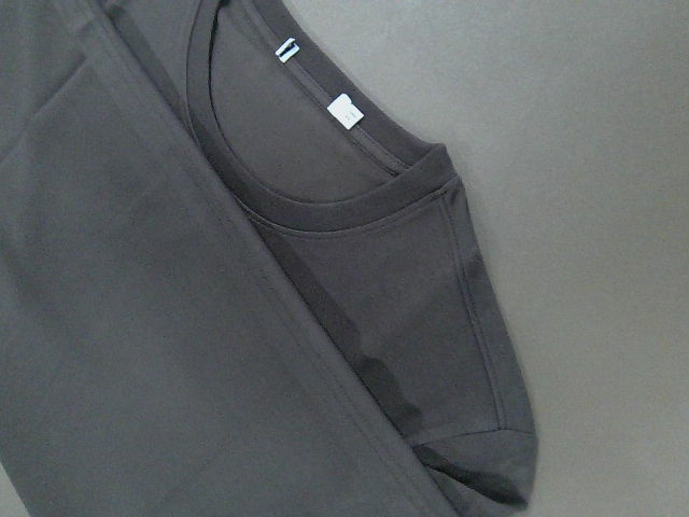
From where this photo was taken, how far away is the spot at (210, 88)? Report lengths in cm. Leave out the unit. 31.3
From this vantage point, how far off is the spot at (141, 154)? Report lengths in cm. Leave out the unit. 32.9
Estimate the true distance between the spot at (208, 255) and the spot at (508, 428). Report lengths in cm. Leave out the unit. 19.9
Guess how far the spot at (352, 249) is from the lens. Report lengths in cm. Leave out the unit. 28.0
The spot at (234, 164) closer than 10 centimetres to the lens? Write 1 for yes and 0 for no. 0
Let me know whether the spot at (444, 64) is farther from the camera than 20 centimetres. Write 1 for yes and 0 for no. 1
